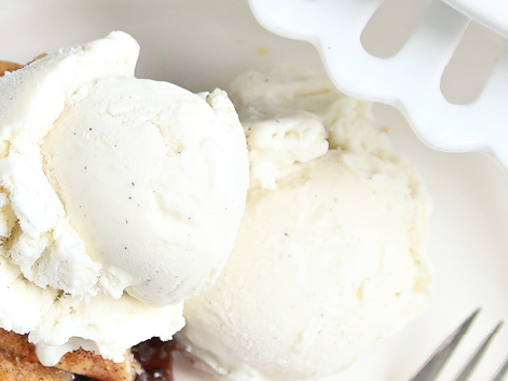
Let me know the depth of the scoop of vanilla ice cream at pixel (94, 200). (in inches) A rough figure will do.
~12 in.
Which is nearest the camera out of pixel (448, 256) and pixel (196, 149)?
Pixel (196, 149).
How far does the camera sit from the second scoop of ice cream at pixel (313, 239), in inches? A rough figure will do.
~13 in.
So how far away from us is pixel (62, 75) in this picture, in inches? A rough figure will do.
~12 in.
Need depth of pixel (311, 350) from the camera. (in inches) A rough figure will do.
~13 in.
What distance is there between the scoop of vanilla ice cream at pixel (94, 200) and the second scoop of ice cream at pixel (313, 239), in inches? A rough figure will do.
~2 in.
Give an estimate of the distance between pixel (448, 256) and pixel (62, 75). (in inches) A rough figure will do.
~4 in.
